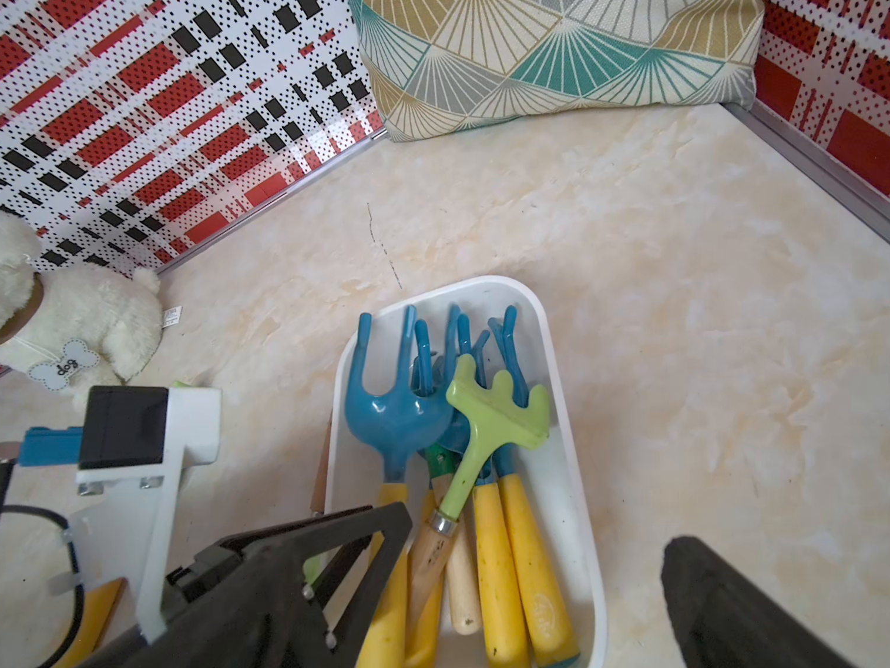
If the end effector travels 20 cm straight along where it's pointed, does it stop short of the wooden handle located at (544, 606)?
nope
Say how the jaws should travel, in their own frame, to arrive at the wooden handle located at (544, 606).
right by 3.8 cm, then down by 13.9 cm, then forward by 8.0 cm
